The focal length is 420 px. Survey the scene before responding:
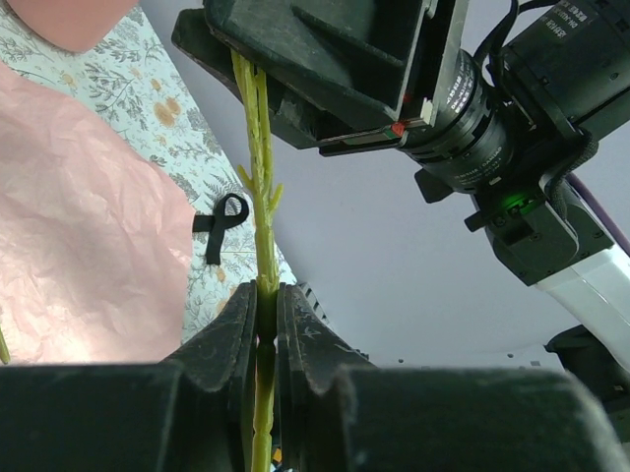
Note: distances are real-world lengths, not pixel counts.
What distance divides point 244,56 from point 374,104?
5.1cm

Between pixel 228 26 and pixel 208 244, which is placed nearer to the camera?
pixel 228 26

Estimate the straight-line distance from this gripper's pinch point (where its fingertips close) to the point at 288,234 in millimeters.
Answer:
631

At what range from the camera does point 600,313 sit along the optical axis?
0.338 meters

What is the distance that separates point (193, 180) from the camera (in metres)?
0.604

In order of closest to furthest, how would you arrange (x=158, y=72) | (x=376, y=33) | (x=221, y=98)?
(x=376, y=33), (x=158, y=72), (x=221, y=98)

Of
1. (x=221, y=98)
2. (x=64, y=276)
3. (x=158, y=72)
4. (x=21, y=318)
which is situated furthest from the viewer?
(x=221, y=98)

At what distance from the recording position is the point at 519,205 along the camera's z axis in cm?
25.9

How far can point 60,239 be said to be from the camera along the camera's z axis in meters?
0.362

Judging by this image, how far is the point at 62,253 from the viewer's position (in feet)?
1.182

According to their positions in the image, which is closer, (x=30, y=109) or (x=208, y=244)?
(x=30, y=109)

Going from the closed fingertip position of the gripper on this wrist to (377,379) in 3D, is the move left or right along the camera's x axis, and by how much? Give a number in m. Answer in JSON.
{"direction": "right", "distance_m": 0.020}

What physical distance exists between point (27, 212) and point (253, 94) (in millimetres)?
305

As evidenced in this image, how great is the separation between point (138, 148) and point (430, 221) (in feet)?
1.533

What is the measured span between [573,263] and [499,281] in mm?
457

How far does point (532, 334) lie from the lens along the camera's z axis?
751 mm

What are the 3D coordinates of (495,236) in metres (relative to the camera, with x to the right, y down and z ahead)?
(0.112, 0.000, 0.274)

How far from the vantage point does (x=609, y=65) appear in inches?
8.55

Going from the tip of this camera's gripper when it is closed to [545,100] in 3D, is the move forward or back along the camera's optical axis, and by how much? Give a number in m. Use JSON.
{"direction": "forward", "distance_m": 0.080}

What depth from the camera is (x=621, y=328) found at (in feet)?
1.147

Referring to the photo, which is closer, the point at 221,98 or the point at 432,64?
the point at 432,64

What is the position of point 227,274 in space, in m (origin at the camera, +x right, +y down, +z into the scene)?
(-0.123, 0.055, 0.586)

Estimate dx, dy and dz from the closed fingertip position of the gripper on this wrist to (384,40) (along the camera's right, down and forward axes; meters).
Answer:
(0.042, -0.098, 0.023)

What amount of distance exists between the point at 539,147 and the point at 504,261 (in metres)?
0.078

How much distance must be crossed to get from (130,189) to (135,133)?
0.374 ft

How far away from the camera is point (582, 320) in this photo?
13.78 inches

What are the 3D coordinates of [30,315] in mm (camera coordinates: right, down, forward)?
(-228, 63, 317)
